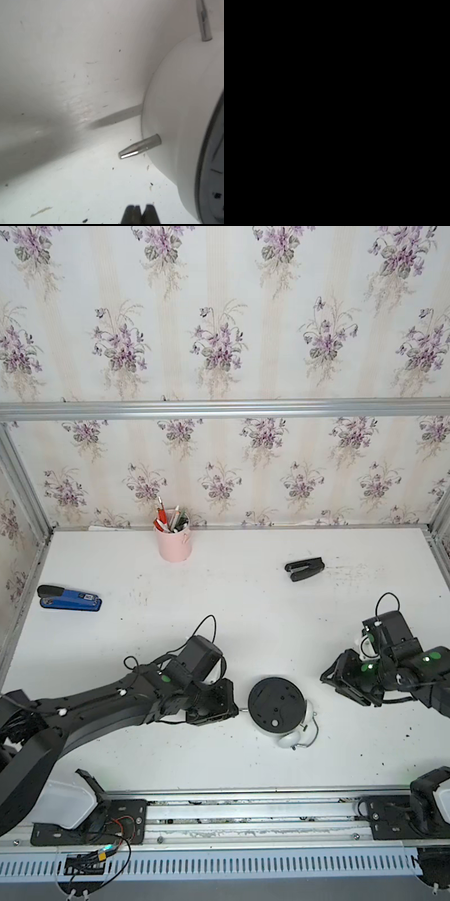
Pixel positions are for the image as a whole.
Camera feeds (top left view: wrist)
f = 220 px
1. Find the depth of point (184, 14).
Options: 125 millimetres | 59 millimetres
125 millimetres
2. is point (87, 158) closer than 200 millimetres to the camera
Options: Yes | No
Yes
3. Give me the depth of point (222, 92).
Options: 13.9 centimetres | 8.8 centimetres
8.8 centimetres
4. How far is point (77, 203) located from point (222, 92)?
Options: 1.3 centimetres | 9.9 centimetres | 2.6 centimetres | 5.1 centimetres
9.9 centimetres
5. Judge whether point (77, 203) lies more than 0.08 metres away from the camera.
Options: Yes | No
Yes
